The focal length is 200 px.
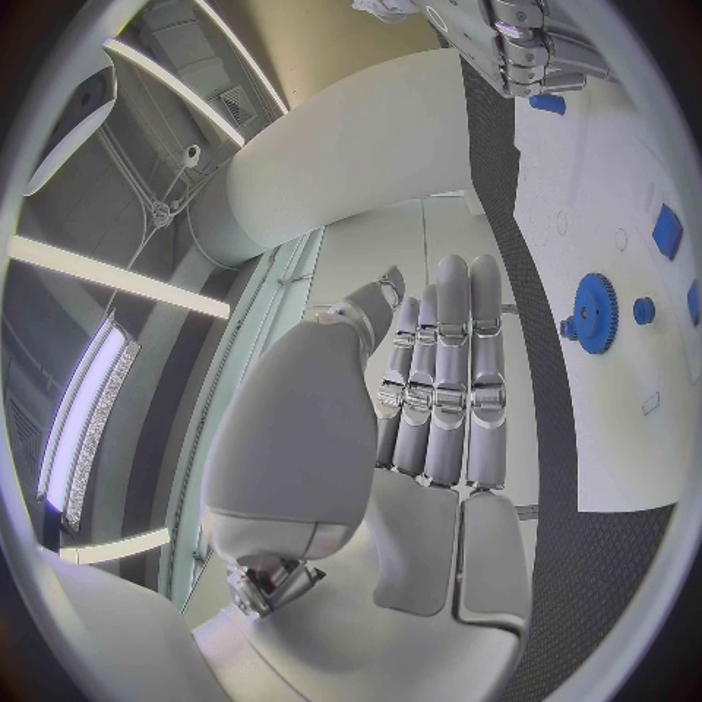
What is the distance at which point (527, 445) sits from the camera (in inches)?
22.69

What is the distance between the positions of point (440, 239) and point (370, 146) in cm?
60.0

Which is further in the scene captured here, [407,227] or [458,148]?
[407,227]

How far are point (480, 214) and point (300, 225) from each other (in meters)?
1.193

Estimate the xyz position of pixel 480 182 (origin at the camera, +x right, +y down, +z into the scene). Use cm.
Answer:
(37.8, -41.1, 44.4)

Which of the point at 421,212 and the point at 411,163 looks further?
the point at 421,212

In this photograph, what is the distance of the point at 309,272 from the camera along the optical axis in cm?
160.1

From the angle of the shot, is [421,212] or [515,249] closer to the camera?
[515,249]

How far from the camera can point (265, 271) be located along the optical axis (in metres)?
1.595

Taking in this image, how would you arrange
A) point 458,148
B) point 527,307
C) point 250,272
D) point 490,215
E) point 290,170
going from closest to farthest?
point 527,307 → point 490,215 → point 458,148 → point 290,170 → point 250,272

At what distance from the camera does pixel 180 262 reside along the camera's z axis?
3.931 ft

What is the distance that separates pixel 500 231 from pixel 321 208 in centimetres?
100.1

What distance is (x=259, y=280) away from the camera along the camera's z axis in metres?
1.537

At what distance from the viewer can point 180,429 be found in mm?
978

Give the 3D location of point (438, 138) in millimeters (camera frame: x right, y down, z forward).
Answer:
(376, -776, 654)

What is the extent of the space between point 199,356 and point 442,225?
1.866 metres

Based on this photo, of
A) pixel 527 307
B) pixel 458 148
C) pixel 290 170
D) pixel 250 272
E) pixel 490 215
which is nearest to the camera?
pixel 527 307

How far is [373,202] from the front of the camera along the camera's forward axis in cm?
98.3

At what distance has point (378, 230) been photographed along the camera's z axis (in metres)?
1.329

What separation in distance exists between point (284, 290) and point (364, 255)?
2.598ft

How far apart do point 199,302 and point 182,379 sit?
0.497 meters

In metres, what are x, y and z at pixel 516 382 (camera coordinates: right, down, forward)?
(0.701, 0.104, 0.687)

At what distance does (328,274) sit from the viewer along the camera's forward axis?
1315 millimetres
